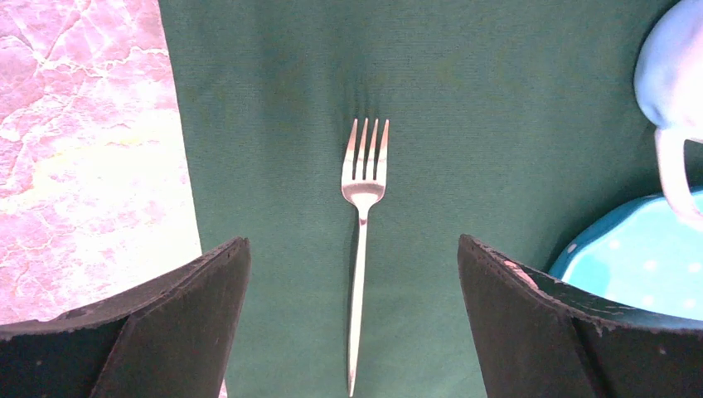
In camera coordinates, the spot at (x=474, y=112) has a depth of 21.0 centimeters.
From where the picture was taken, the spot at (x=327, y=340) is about 26.6 centimeters away.
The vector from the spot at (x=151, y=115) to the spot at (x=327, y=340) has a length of 19.0 centimeters.
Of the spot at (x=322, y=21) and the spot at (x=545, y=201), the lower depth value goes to the spot at (x=322, y=21).
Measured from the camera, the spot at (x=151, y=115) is 20.0 centimeters away.
